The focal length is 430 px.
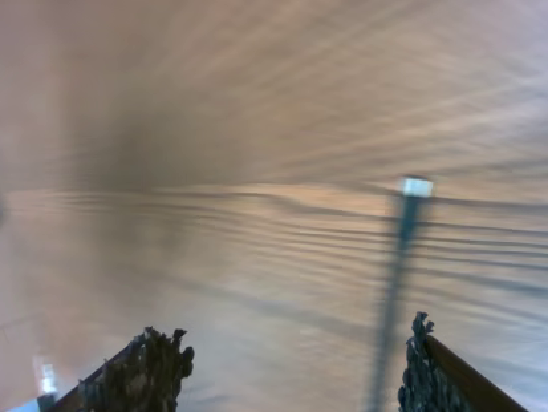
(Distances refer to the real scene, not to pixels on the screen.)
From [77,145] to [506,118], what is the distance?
41.3cm

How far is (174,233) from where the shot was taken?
338 millimetres

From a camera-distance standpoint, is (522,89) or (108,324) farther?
(108,324)

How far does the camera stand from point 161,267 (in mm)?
369

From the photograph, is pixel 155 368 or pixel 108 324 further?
pixel 108 324

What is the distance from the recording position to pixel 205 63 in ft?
0.856

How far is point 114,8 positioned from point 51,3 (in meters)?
0.134

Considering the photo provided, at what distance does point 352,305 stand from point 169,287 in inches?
7.75

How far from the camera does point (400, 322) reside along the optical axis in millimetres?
199

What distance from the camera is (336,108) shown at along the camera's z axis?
197mm

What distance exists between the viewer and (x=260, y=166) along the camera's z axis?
0.245 metres

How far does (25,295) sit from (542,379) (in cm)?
84.9

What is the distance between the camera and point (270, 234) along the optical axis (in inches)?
9.97

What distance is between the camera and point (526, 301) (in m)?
0.154

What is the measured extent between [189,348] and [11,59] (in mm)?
434

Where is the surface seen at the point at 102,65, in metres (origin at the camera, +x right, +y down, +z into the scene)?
(-0.142, -0.117, 0.363)

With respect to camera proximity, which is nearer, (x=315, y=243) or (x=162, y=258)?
(x=315, y=243)

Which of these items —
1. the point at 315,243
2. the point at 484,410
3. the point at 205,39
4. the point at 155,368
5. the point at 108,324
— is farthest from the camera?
the point at 108,324

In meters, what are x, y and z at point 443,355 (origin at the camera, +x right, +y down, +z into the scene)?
(0.031, 0.027, 0.078)

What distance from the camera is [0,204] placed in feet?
2.535

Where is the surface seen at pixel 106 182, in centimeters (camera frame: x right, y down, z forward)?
(-15.7, -2.2, 41.3)

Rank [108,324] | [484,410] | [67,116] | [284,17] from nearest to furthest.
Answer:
1. [484,410]
2. [284,17]
3. [67,116]
4. [108,324]

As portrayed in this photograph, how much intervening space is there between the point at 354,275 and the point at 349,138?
6.8 centimetres
